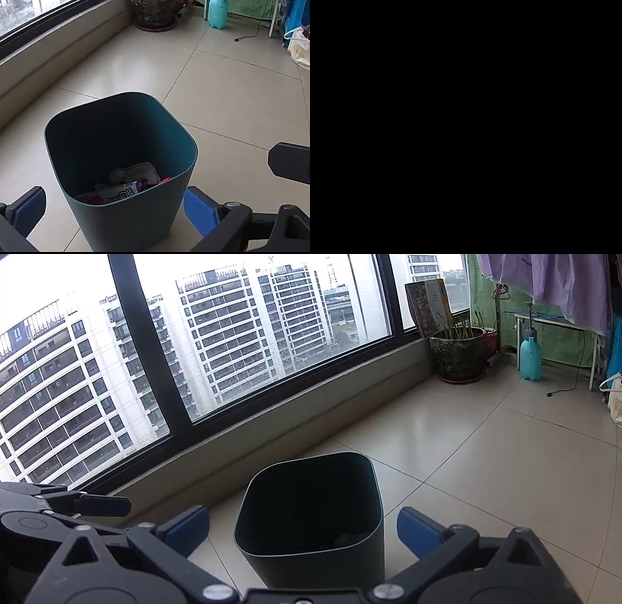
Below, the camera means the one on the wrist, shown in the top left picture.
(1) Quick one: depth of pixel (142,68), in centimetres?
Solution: Looks like 114.2 centimetres.
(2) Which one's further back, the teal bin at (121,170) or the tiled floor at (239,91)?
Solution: I'd go with the tiled floor.
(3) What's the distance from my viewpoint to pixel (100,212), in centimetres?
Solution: Approximately 32.4 centimetres.
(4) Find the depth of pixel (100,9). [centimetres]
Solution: Looks like 123.5 centimetres.
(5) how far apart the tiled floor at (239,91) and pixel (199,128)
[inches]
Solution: 12.4 inches
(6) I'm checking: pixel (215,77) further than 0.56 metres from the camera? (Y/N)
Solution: Y
